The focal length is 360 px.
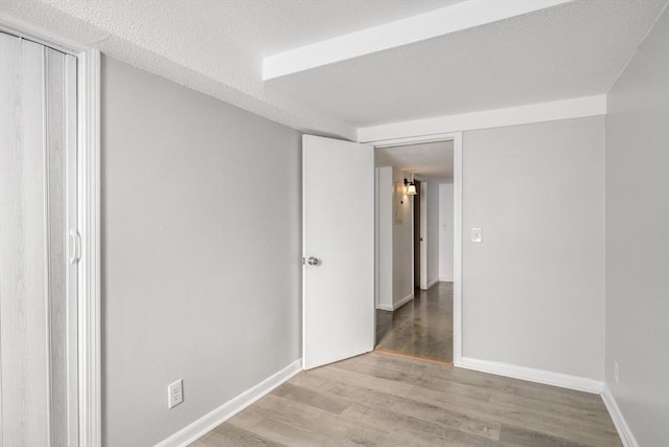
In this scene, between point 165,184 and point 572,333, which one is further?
point 572,333

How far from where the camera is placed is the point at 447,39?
1.71m

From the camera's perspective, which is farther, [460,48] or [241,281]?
[241,281]

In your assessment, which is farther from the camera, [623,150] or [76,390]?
[623,150]

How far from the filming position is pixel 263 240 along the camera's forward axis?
104 inches

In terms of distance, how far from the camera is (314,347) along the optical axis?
3068mm

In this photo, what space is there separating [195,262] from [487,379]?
238cm

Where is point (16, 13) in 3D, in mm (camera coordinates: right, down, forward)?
(-1150, -759, 1293)

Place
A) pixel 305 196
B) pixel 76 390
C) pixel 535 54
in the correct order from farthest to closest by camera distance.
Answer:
pixel 305 196
pixel 535 54
pixel 76 390

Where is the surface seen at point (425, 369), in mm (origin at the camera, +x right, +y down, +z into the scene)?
(778, 1236, 3043)

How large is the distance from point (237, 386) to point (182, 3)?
2242 millimetres

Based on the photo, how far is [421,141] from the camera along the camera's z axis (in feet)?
10.7

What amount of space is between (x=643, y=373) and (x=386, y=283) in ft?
11.4

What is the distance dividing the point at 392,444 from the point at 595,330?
5.77ft

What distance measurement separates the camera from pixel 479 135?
3.00m

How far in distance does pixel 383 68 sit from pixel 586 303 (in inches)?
88.5

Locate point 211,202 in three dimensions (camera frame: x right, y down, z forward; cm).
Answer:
(-75, -13, 220)

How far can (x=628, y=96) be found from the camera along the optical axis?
2.01 metres

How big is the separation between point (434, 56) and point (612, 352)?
224 centimetres

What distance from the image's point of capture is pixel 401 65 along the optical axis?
2018 millimetres

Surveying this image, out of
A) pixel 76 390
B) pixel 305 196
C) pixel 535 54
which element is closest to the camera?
pixel 76 390

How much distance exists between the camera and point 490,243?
9.77 ft

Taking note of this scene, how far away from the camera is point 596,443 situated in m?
2.03
